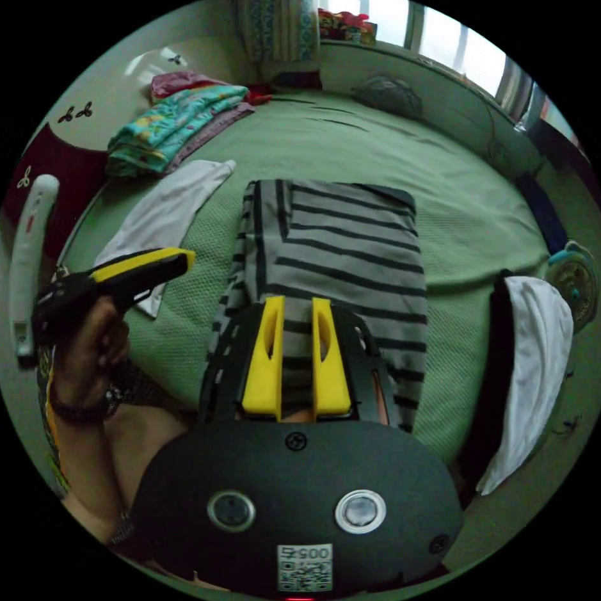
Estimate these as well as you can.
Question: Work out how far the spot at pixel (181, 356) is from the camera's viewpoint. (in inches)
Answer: About 9.1 in.

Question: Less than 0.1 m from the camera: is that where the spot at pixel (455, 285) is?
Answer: No.

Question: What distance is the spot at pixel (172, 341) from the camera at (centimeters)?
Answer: Roughly 23.4 cm from the viewpoint.

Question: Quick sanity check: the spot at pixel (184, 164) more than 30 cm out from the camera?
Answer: Yes.

